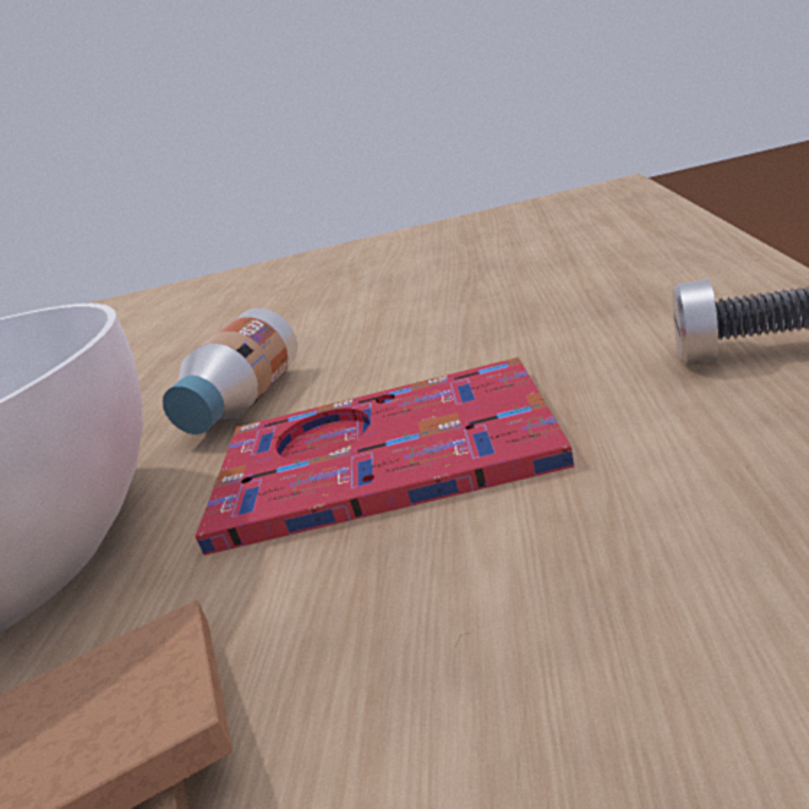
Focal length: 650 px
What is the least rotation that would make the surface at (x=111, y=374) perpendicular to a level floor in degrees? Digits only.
5
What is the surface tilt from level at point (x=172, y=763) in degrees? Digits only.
80
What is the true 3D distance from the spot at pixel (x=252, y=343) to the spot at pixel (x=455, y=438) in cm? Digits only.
15.9
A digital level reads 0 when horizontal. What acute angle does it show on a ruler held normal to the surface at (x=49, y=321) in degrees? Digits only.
1
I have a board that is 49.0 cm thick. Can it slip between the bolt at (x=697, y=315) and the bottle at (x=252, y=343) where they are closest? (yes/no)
No.
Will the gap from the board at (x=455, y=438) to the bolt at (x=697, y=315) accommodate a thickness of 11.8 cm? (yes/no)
No.
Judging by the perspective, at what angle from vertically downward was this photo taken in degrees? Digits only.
65
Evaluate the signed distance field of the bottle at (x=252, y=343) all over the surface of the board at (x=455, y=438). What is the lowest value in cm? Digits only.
1.3
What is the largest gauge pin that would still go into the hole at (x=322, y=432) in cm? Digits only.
4.7
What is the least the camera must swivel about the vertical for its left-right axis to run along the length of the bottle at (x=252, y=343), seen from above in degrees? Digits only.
73
